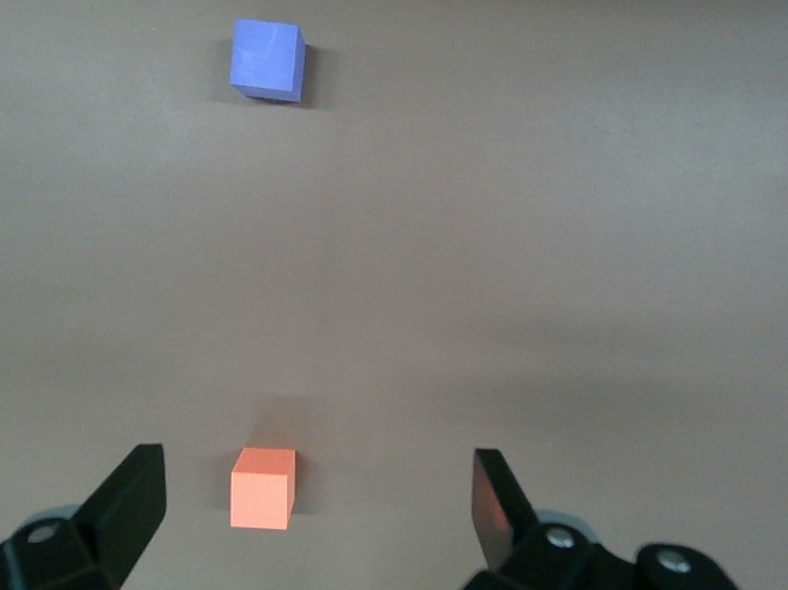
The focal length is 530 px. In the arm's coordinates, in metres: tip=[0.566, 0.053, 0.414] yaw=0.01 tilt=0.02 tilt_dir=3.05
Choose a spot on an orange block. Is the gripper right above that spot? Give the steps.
Orange block: at (263, 487)
Where the gripper would land: (353, 278)
Gap right in the picture ≈ -0.095 m
Gap up in the picture ≈ -0.214 m
Picture right, in the arm's axes = (cos(yaw), sin(yaw)) = (cos(0.01), sin(0.01)) = (1.000, 0.010)
Picture up, in the arm's axes = (-sin(yaw), cos(yaw)) = (-0.010, 1.000)
Move = gap right × picture right + gap up × picture up = -0.095 × (1.000, 0.010) + (-0.214) × (-0.010, 1.000) = (-0.093, -0.215) m
New position = tip + move = (0.566, 0.053) + (-0.093, -0.215) = (0.473, -0.162) m
Length of the move = √((-0.093)² + (-0.215)²) = 0.234 m
Lined up (within 0.02 m)? 0.234 ≥ 0.02, so no
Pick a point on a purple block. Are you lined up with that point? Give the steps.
Purple block: at (268, 58)
Where the gripper would land: (353, 278)
Gap right in the picture ≈ -0.076 m
Gap up in the picture ≈ 0.218 m
Picture right, in the arm's axes = (cos(yaw), sin(yaw)) = (cos(0.01), sin(0.01)) = (1.000, 0.010)
Picture up, in the arm's axes = (-sin(yaw), cos(yaw)) = (-0.010, 1.000)
Move = gap right × picture right + gap up × picture up = -0.076 × (1.000, 0.010) + 0.218 × (-0.010, 1.000) = (-0.078, 0.217) m
New position = tip + move = (0.566, 0.053) + (-0.078, 0.217) = (0.488, 0.270) m
Length of the move = √((-0.078)² + 0.217²) = 0.231 m
Lined up (within 0.02 m)? 0.231 ≥ 0.02, so no
